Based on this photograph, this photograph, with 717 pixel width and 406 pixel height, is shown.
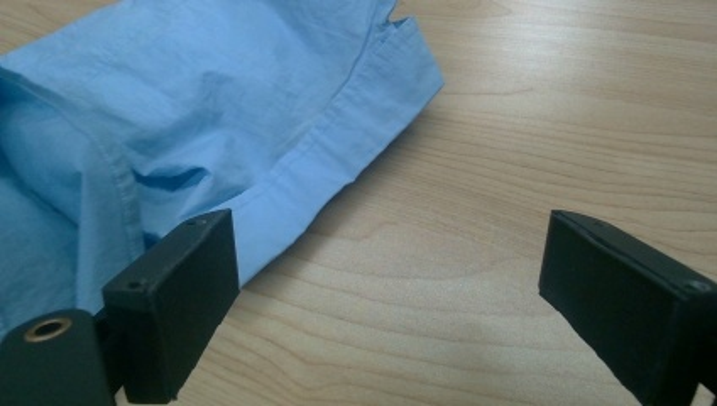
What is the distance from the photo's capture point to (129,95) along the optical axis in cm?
20.1

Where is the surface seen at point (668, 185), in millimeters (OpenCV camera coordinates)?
(138, -8, 162)

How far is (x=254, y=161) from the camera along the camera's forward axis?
7.24 inches

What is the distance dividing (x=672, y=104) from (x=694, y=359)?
174 millimetres

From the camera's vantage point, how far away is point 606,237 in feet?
0.244

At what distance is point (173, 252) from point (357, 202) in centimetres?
10.9

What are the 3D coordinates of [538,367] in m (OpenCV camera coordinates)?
(0.067, 0.061, 0.135)

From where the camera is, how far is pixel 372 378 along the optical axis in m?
0.139

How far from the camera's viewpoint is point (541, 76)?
0.197 metres

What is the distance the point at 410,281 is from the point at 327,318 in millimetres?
38

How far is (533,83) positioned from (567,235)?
0.467 ft

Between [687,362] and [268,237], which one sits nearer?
[687,362]

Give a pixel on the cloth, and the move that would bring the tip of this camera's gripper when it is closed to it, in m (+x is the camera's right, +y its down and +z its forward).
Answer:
[210, 109], offset (-0.088, -0.057, 0.085)

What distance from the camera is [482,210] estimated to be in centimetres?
16.5

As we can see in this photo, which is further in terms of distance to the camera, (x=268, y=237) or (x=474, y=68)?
(x=474, y=68)

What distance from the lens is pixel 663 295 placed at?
0.199 ft

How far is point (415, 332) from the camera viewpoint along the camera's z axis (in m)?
0.145

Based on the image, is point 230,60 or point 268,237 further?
point 230,60
